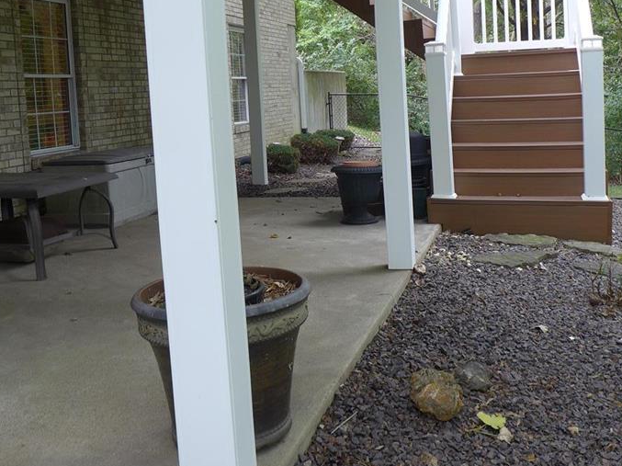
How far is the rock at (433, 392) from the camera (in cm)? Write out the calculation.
Opposite edges: (409, 394), (462, 394)
Real span ≈ 18.8 cm
Apparent span = 462 − 409 = 53 px
Focal length ≈ 760 px
Depth = focal length × real span ÷ apparent span = 760 × 18.8 ÷ 53 = 269.6 cm
